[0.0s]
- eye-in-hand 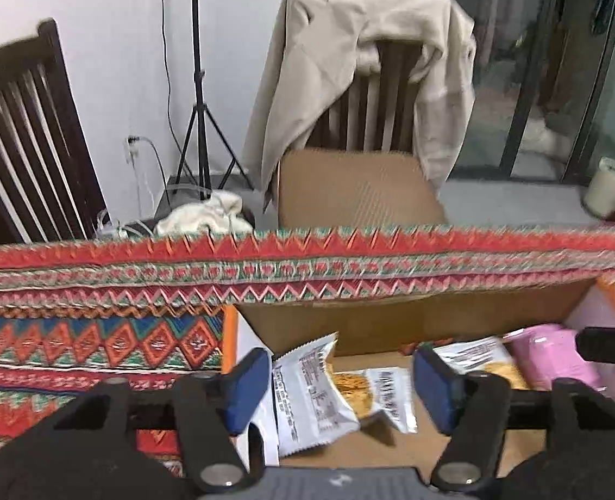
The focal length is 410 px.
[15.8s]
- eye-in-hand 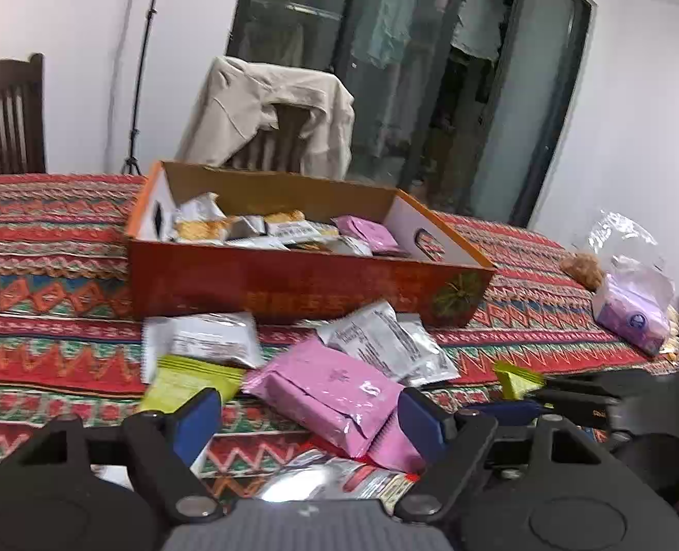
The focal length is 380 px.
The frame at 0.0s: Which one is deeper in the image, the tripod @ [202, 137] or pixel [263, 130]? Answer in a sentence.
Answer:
My answer is the tripod @ [202, 137].
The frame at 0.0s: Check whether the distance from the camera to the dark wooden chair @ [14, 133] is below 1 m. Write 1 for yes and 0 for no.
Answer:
1
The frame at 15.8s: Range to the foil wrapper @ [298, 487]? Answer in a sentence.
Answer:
It's about 0.149 m away.
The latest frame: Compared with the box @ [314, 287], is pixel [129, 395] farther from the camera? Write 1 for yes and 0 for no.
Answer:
0
